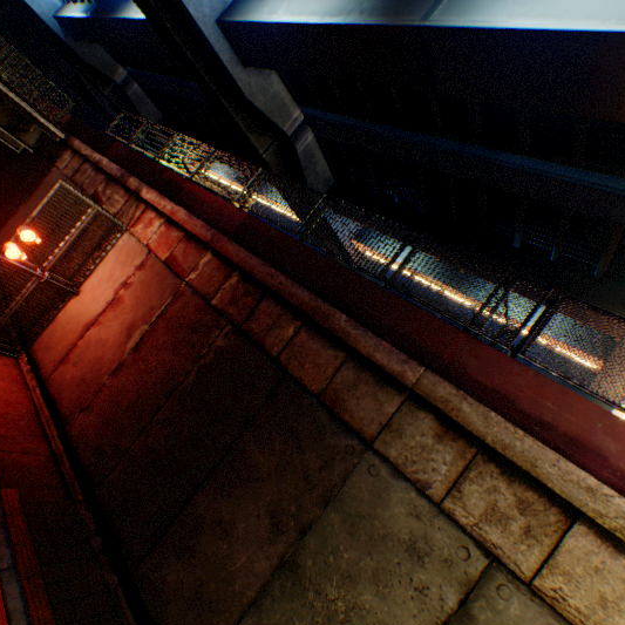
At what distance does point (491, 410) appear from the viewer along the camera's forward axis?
506 cm

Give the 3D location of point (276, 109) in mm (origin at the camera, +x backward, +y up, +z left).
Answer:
(-19893, 10604, 1925)

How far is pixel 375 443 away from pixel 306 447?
3.90ft

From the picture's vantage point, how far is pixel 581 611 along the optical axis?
159 inches

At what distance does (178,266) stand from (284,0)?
11593 millimetres

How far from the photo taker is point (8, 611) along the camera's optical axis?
16.7ft

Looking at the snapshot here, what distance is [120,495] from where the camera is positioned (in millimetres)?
7420

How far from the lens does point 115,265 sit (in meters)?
11.0

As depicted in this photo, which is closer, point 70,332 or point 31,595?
point 31,595

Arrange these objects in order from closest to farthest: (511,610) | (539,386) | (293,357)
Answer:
(511,610) → (539,386) → (293,357)

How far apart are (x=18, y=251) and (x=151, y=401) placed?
5.46 m

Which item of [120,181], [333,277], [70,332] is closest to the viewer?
[333,277]

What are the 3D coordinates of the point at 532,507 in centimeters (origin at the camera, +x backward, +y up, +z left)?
(-456, -239, -269)

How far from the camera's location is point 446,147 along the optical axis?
17.9m

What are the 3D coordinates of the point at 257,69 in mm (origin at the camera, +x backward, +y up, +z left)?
(-18231, 11620, 2663)

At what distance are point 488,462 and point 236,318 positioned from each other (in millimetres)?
5302

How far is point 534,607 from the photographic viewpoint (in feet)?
13.8

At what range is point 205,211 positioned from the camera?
1037 centimetres

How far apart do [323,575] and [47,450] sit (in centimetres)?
689

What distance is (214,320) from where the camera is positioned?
829 cm

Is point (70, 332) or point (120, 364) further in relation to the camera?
point (70, 332)

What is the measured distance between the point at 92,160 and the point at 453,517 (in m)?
16.3

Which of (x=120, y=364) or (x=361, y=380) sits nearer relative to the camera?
(x=361, y=380)
